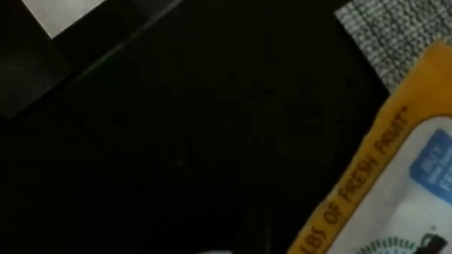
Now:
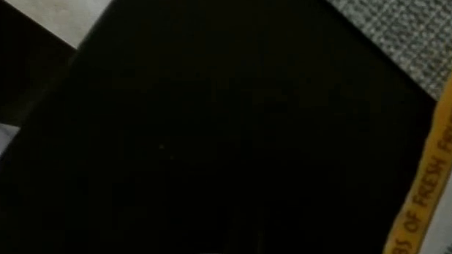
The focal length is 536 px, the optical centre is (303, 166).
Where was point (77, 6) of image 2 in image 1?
out of view
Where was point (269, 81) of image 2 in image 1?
[299, 125]
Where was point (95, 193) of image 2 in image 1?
[97, 192]
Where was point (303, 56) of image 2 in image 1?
[335, 110]
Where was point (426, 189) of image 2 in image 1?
moved
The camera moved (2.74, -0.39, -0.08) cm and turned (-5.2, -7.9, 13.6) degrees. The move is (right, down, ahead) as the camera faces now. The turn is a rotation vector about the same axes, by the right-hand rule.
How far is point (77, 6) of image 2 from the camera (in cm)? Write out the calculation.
Same point in image 1: out of view, so can't triangulate
Depth by eye ≈ 90.1 cm
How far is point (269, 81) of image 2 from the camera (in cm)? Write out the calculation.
Same point in image 1: (299, 125)
Lens distortion: small
Corrected for the turn = (299, 125) rotated by (5.2, 7.9, -13.6) degrees = (357, 69)
Disparity in x = 357 − 269 = 88 px
Pixels from centre = 357 − 303 = 54 px
Depth = (focal length × move right − pixels from centre × move ahead) ÷ disparity = (536 × 2.74 − 54 × (-0.08)) ÷ 88 = (1468.64 − (-4.32)) ÷ 88 = 1472.96 ÷ 88 = 16.7 cm
